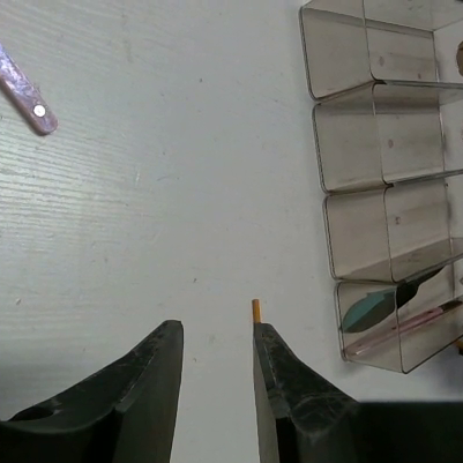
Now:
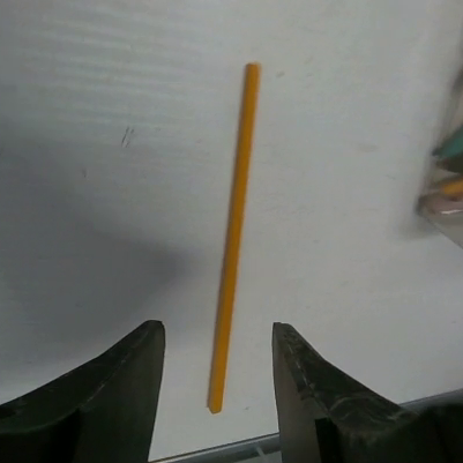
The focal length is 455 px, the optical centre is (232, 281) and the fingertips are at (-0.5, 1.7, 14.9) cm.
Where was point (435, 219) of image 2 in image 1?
[354, 358]
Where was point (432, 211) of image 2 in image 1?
[351, 354]
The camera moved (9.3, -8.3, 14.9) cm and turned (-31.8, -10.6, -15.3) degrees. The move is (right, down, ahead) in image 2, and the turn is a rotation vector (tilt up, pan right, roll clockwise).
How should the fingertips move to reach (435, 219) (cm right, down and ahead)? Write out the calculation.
In image 1: (354, 358)
Lens distortion: small
With the camera's turn undone = (354, 358) rotated by (31.8, 10.6, 15.3) degrees = (467, 142)
Parallax in y = 142 - 219 = -77 px
Pixels from centre = 142 - 281 = -139 px
Depth = (focal length × move down - pixels from centre × move ahead) / parallax = (455 × (-8.3) - (-139) × 14.9) / (-77) = (-3776.5 - (-2071.1)) / (-77) = -1705.4 / (-77) = 22.1 cm
Right of the camera = (x - centre x) × depth / focal length = (435 - 232) × 22.1 / 455 = 9.9 cm
Down from the camera = (y - centre y) × depth / focal length = (219 - 281) × 22.1 / 455 = -3.0 cm
Offset = (right, down, depth) - fingertips = (9.9, -3.0, 22.1) - (-0.5, 1.7, 14.9) = (10.4, -4.7, 7.2) cm
Between the fingers? no
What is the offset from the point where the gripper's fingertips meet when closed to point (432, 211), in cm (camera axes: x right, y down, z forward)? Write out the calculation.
In image 1: (351, 354)
Lens distortion: small
With the camera's turn undone = (351, 354) rotated by (31.8, 10.6, 15.3) degrees = (466, 136)
Parallax in y = 136 - 211 = -75 px
Pixels from centre = 136 - 281 = -145 px
Depth = (focal length × move down - pixels from centre × move ahead) / parallax = (455 × (-8.3) - (-145) × 14.9) / (-75) = (-3776.5 - (-2160.5)) / (-75) = -1616 / (-75) = 21.5 cm
Right of the camera = (x - centre x) × depth / focal length = (432 - 232) × 21.5 / 455 = 9.5 cm
Down from the camera = (y - centre y) × depth / focal length = (211 - 281) × 21.5 / 455 = -3.3 cm
Offset = (right, down, depth) - fingertips = (9.5, -3.3, 21.5) - (-0.5, 1.7, 14.9) = (10.0, -5.0, 6.6) cm
Between the fingers? no
